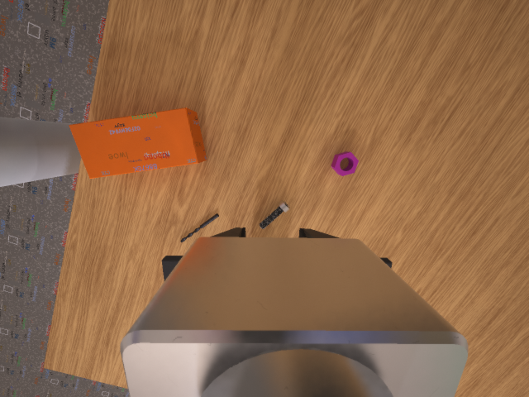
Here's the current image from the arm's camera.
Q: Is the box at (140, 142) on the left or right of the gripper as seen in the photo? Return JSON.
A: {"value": "left"}
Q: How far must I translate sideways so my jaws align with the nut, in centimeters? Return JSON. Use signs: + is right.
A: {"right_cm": 10.0}
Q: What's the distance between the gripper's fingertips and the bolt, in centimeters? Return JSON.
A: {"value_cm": 8.7}
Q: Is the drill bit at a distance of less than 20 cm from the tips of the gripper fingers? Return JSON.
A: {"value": true}
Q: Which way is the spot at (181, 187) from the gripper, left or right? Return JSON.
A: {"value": "left"}
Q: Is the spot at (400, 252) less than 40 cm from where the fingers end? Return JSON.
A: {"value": true}
